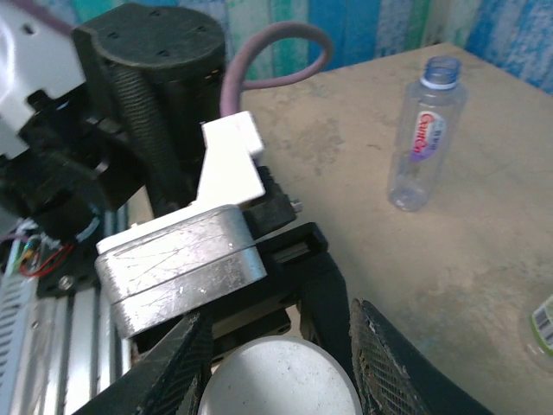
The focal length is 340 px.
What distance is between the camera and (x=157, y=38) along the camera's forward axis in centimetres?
14.4

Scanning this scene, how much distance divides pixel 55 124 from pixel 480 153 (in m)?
0.514

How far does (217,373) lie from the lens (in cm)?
8.2

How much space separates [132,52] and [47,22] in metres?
0.107

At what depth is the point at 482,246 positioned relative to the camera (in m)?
0.380

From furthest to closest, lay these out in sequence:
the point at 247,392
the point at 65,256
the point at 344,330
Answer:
the point at 65,256, the point at 344,330, the point at 247,392

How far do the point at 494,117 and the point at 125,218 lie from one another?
586 mm

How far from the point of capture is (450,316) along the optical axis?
33.0cm

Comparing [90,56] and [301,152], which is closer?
[90,56]

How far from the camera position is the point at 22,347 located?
343 millimetres

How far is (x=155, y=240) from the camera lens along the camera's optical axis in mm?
90

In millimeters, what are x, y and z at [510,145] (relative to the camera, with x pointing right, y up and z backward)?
(343, 88, -492)

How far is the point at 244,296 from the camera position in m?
0.146

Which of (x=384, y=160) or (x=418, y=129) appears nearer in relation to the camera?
(x=418, y=129)

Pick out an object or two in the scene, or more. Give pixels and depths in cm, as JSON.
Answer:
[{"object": "cap", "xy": [281, 390], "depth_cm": 8.0}]

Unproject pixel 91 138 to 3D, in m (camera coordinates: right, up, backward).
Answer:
(-0.115, 0.041, -0.209)

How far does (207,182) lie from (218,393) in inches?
2.24

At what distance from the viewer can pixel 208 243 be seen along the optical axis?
0.299 ft
